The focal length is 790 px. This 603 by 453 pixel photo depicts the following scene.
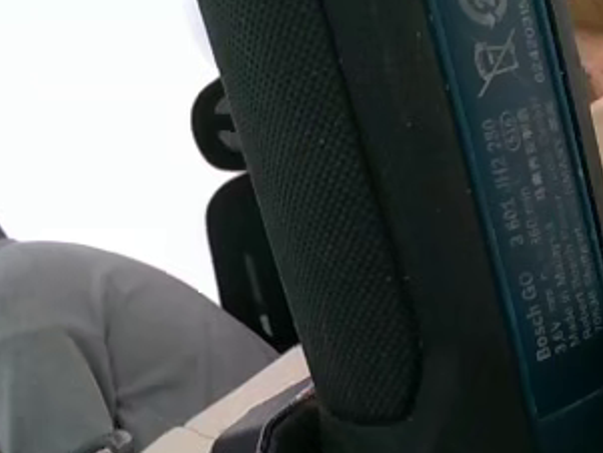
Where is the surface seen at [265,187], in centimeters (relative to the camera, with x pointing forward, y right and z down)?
(7.2, -0.3, -0.3)

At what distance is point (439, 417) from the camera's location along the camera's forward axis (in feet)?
0.221

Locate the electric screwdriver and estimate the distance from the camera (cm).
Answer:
(425,205), 6.5 cm

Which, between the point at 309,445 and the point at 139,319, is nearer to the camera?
the point at 309,445

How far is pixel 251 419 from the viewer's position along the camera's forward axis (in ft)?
0.263

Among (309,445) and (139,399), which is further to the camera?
(139,399)

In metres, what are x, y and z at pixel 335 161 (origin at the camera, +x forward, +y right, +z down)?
(0.066, 0.003, -0.005)

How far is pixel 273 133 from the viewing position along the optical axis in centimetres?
6.9

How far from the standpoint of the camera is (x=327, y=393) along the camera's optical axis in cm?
7.4

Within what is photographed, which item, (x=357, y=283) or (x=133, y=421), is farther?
(x=133, y=421)

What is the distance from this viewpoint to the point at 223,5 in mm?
69

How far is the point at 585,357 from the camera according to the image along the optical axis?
0.068m

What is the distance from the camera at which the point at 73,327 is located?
94.1 cm

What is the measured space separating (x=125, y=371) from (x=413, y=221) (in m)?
0.931

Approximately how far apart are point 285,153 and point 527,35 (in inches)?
0.90

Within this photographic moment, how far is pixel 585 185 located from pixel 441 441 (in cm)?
2.7

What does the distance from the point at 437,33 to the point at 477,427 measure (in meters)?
0.034

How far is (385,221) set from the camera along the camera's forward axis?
66mm
